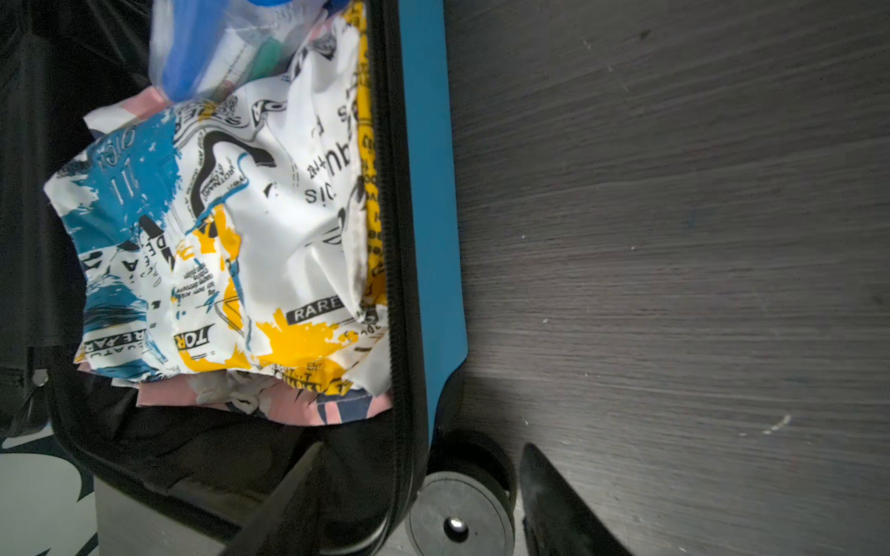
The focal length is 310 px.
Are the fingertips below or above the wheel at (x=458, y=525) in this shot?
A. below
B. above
B
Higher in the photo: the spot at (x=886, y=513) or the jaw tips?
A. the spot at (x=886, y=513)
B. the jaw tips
B
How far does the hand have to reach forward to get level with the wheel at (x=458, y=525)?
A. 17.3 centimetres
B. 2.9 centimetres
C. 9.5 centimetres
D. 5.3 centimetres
B
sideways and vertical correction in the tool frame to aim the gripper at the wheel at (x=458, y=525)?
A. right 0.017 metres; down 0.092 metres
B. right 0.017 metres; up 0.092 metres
A
